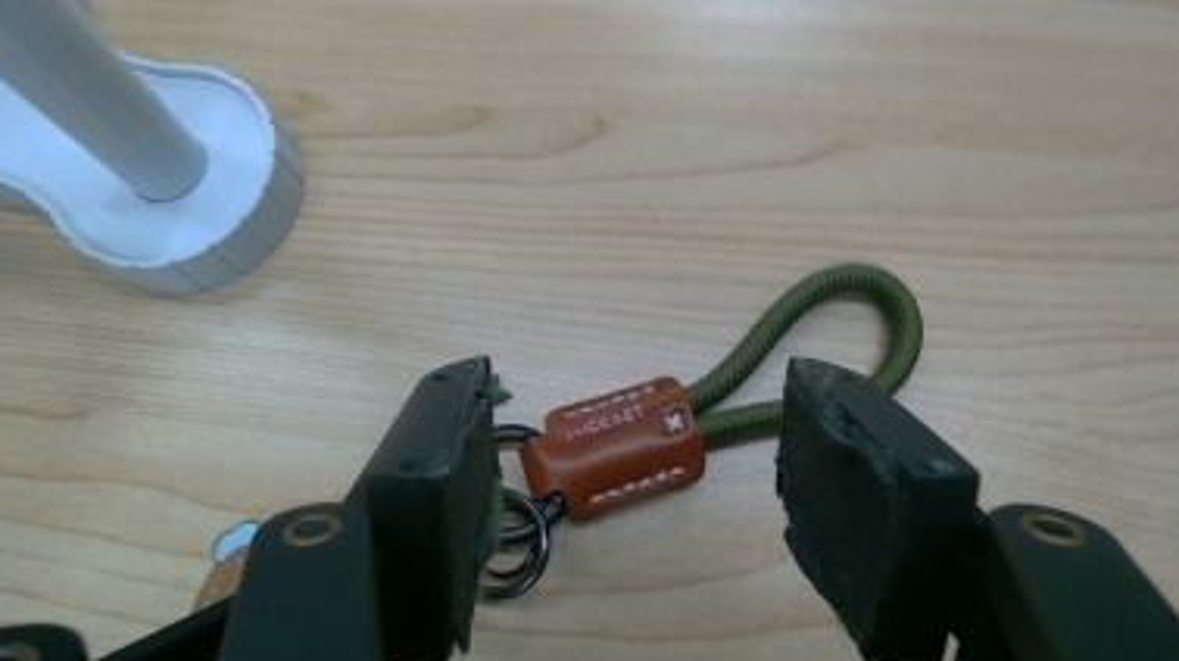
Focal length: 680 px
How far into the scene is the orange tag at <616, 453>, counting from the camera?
5.9 in.
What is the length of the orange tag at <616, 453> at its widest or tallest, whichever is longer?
1.5 in.
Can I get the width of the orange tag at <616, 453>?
1.0 in.
